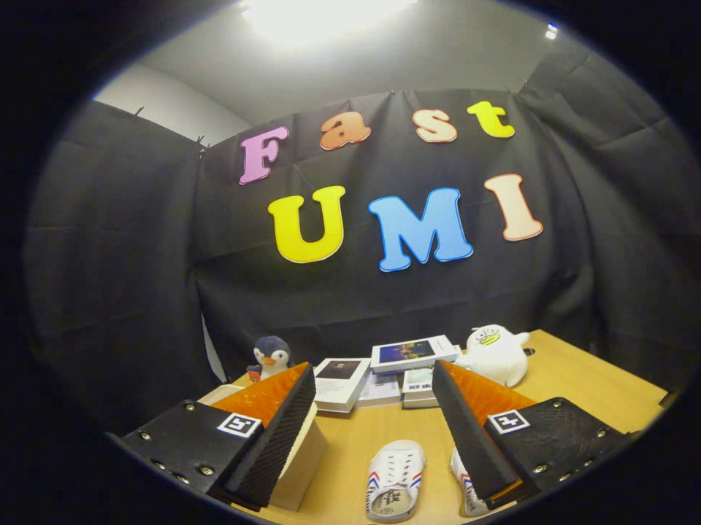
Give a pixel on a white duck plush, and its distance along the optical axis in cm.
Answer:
(496, 354), 42.8 cm

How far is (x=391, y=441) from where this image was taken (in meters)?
0.337

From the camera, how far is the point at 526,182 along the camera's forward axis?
72.0 centimetres

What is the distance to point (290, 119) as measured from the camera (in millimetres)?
992

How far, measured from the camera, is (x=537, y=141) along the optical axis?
0.670 m

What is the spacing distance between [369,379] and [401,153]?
93.9cm

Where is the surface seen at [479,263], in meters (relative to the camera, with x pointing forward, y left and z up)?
(0.781, -0.465, -0.001)

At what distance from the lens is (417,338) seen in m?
0.839

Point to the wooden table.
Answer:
(578,387)

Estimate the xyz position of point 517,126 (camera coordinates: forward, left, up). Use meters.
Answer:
(0.710, -0.726, 0.730)

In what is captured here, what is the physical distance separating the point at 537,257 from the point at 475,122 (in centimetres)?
72.2

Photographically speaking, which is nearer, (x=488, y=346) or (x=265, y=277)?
(x=488, y=346)

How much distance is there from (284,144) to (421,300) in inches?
39.89

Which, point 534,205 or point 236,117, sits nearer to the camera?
point 534,205

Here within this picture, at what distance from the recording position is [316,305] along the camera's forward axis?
3.035 ft

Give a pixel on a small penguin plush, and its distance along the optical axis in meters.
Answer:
(269,356), 0.556 meters

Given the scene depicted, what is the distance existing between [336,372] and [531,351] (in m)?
0.587

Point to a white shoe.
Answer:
(395, 479)

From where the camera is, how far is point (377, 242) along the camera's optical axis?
34.50 inches

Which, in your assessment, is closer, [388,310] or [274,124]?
[388,310]

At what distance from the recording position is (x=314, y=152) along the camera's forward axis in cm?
95.1

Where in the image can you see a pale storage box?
(302, 456)
